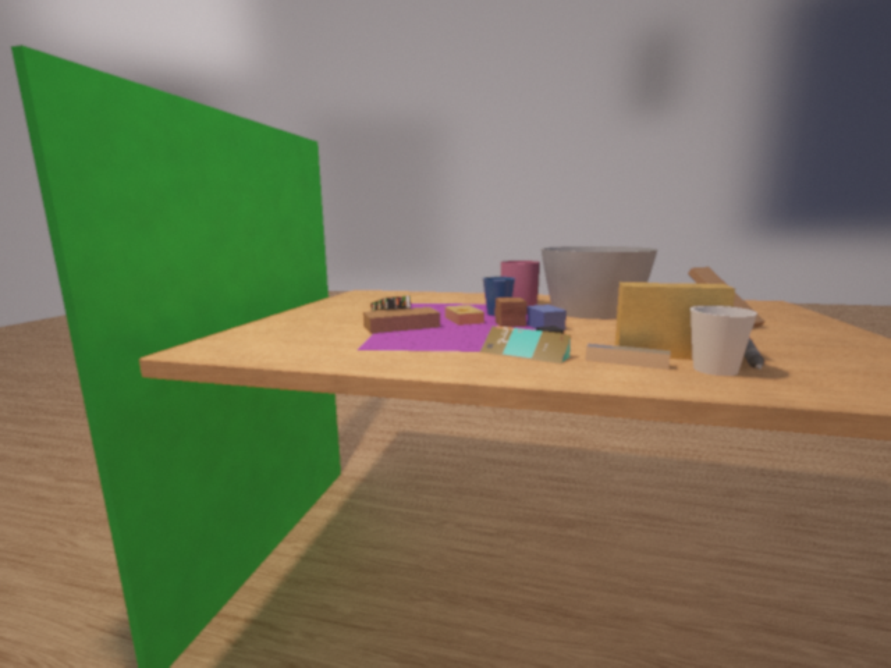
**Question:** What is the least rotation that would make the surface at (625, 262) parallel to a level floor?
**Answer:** approx. 80°

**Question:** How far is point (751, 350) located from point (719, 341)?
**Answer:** approx. 4 inches

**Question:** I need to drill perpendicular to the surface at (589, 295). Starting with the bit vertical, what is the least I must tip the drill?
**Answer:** approx. 76°

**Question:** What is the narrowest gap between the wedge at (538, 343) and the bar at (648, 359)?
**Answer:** approx. 1 inch

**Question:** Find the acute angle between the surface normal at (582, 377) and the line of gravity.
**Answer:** approx. 0°

